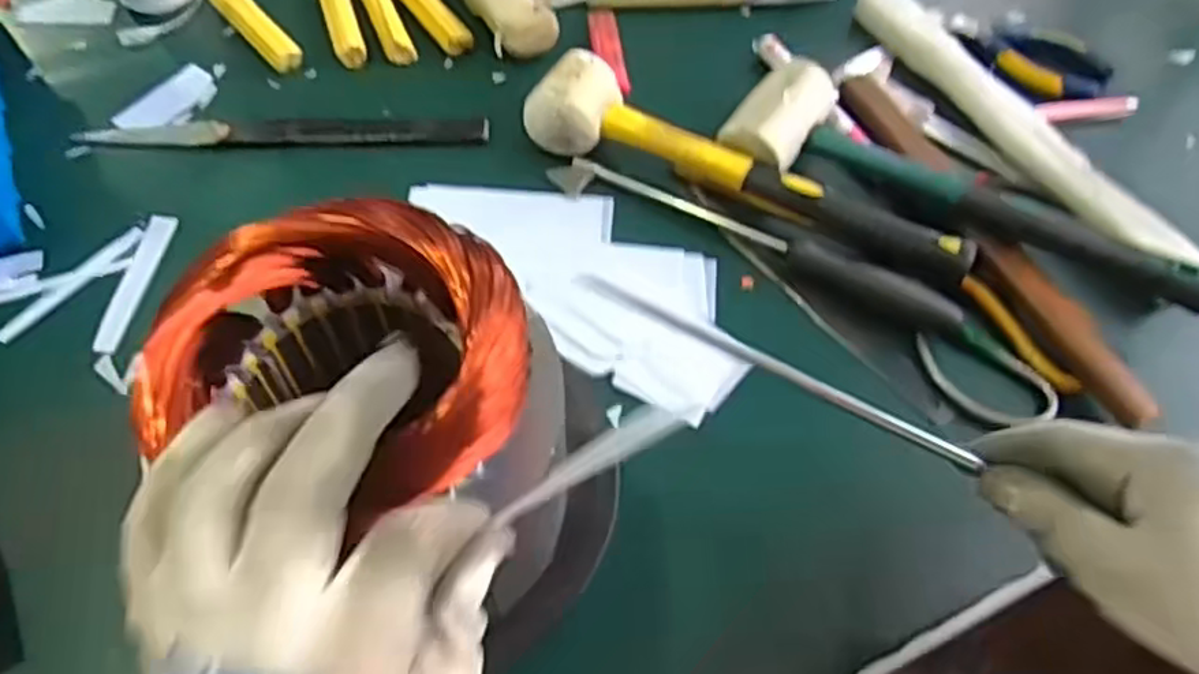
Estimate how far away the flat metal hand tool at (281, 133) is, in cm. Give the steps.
Edge pixels: (75, 133), (489, 133)
Actual size parallel to the image plane ≈ 27.7 cm
Size in the image = 489 - 75 = 414 px
Focal length ≈ 870 px
Distance = focal length * actual size / size in the image = 870 * 27.7 / 414 = 58.2 cm
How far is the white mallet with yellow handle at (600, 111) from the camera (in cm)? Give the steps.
Edge pixels: (543, 76), (959, 283)
Actual size parallel to the image plane ≈ 28.5 cm
Size in the image = sqrt((959 - 543)^2 + (283 - 76)^2) = 465 px
Distance = focal length * actual size / size in the image = 870 * 28.5 / 465 = 53.3 cm
